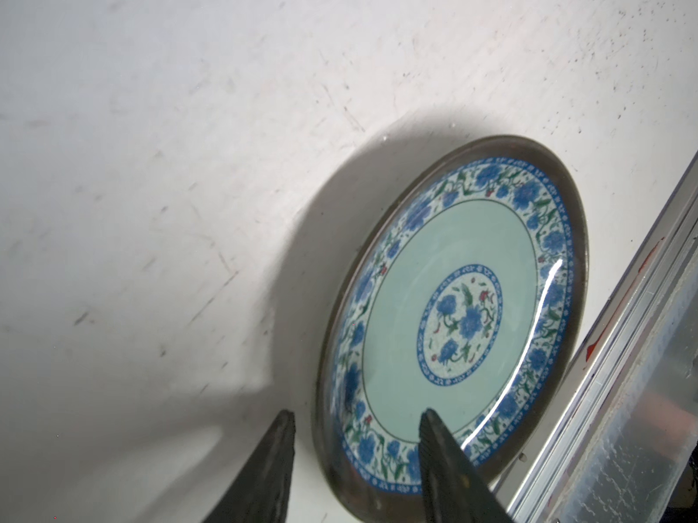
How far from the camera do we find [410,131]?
3.90 inches

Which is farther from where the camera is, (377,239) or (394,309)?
(394,309)

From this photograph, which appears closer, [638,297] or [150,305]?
[150,305]

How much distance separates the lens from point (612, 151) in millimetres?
170

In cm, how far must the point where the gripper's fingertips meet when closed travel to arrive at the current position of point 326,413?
0.9

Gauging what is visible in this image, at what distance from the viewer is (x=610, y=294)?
0.22 metres

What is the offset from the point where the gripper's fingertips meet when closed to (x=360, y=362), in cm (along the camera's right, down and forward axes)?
(0.3, -1.5, 1.1)

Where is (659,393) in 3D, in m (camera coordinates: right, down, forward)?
(0.352, 0.139, 0.327)

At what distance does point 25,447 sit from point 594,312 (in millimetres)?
288

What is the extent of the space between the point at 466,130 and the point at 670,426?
54.2 centimetres

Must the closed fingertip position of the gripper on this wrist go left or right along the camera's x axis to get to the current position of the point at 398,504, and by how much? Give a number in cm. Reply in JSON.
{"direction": "right", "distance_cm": 1.9}

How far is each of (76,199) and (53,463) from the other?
6.0cm

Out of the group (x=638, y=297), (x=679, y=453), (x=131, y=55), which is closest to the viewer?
(x=131, y=55)

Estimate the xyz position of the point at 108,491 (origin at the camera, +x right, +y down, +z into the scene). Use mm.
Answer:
(-63, 57, 80)

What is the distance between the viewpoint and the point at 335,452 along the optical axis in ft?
0.34

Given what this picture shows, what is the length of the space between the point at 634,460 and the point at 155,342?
494 millimetres

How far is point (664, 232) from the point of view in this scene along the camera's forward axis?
0.25 metres

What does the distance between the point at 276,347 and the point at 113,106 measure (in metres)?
0.07

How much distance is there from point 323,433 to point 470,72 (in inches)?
5.07

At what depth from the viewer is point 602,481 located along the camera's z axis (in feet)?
0.94

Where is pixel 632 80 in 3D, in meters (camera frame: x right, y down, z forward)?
(0.164, -0.098, 0.164)

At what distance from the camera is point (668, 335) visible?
0.30 meters

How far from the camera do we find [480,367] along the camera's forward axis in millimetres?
142

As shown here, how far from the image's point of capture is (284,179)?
0.08 metres

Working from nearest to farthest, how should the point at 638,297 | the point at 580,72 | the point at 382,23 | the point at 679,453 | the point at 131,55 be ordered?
1. the point at 131,55
2. the point at 382,23
3. the point at 580,72
4. the point at 638,297
5. the point at 679,453

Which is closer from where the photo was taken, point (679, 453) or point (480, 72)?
point (480, 72)

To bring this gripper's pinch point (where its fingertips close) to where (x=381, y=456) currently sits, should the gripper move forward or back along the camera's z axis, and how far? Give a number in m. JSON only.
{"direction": "forward", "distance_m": 0.026}
